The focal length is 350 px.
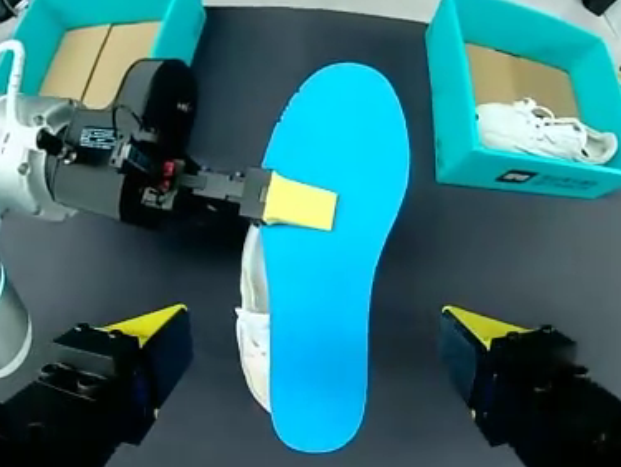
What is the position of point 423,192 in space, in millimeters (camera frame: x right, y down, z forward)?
(173, -60, 513)

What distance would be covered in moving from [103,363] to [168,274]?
452 mm

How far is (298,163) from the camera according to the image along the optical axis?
20.5 centimetres

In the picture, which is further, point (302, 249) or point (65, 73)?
point (65, 73)

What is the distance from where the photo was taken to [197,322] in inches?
18.85

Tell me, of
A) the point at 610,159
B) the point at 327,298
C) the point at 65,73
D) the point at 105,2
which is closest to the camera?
the point at 327,298

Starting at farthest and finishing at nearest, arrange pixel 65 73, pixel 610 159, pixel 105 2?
1. pixel 65 73
2. pixel 105 2
3. pixel 610 159

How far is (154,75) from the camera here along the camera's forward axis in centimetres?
18.0

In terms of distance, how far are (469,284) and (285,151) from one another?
41.1cm

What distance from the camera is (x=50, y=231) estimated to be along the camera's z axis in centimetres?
48.7

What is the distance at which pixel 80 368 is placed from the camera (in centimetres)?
6.5

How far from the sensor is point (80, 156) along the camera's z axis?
6.97 inches

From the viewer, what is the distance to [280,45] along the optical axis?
541 mm

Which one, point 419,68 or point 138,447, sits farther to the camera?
point 419,68

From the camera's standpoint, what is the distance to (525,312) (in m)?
0.492

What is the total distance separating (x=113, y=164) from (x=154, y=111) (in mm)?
48

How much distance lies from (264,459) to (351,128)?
49.2 cm

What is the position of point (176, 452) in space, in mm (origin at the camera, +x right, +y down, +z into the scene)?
(-211, 359, 448)

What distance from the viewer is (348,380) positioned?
0.649ft

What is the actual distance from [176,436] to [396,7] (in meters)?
1.892

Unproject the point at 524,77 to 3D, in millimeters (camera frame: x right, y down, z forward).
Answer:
(428, -297, 545)

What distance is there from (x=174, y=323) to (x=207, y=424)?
461 mm
